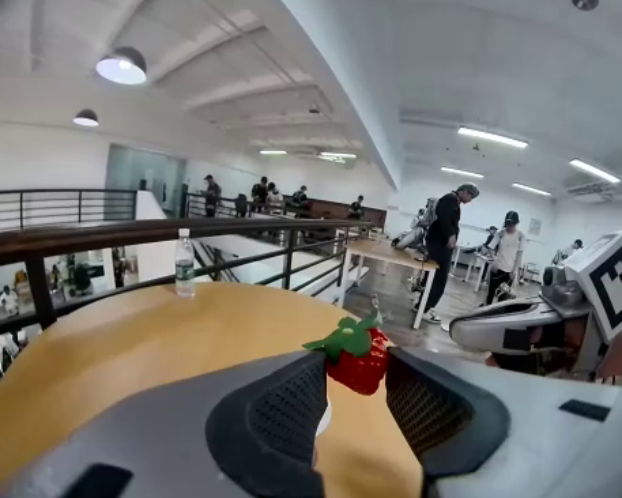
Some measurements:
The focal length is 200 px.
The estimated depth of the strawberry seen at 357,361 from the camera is 7.2cm.
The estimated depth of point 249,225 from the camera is 108.7cm.
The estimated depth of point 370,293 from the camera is 271.8cm.
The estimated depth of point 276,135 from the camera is 551.1cm.
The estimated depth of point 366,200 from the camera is 483.7cm.
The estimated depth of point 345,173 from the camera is 497.9cm.
